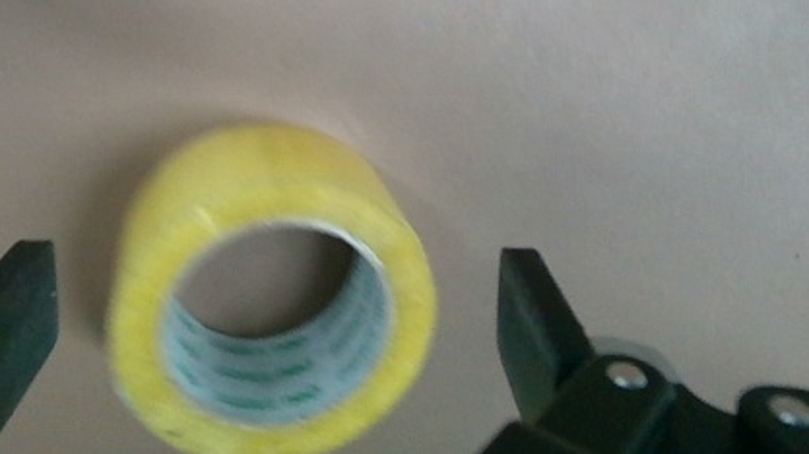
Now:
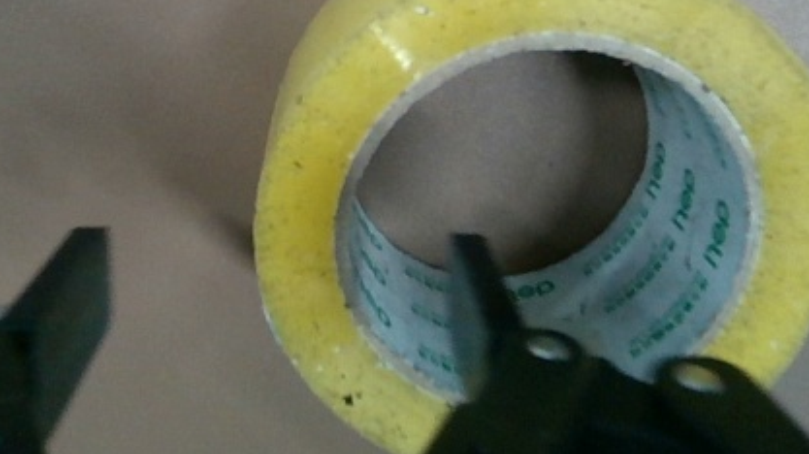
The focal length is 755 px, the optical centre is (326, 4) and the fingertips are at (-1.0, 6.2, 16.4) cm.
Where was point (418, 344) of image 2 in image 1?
[217, 393]
